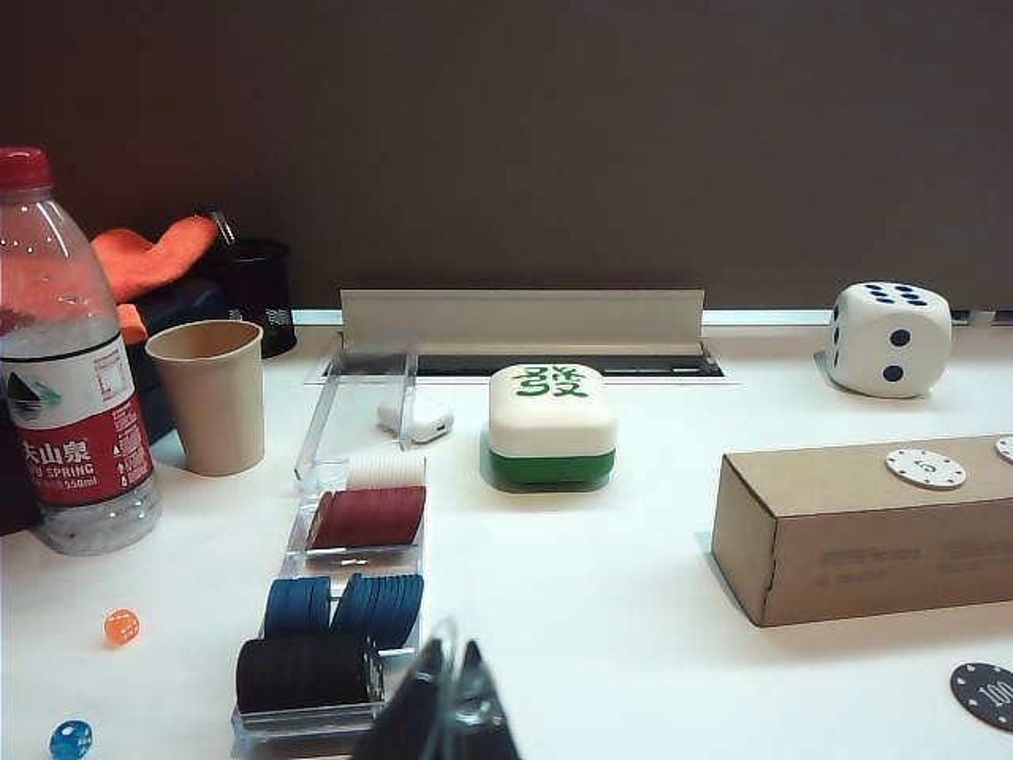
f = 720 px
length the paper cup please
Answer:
Approx. 4.2 inches
